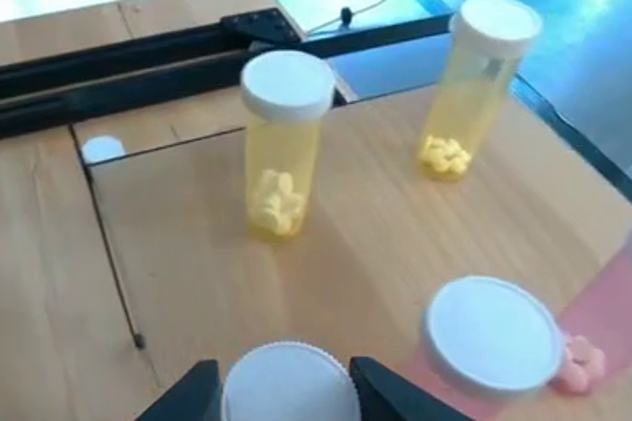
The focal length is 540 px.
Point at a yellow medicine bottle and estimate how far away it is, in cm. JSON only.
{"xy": [287, 80], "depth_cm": 15.4}
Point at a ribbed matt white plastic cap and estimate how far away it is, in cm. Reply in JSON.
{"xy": [494, 339], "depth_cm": 10.5}
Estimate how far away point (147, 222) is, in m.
0.201
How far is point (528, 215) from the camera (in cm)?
20.5
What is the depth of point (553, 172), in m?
0.218
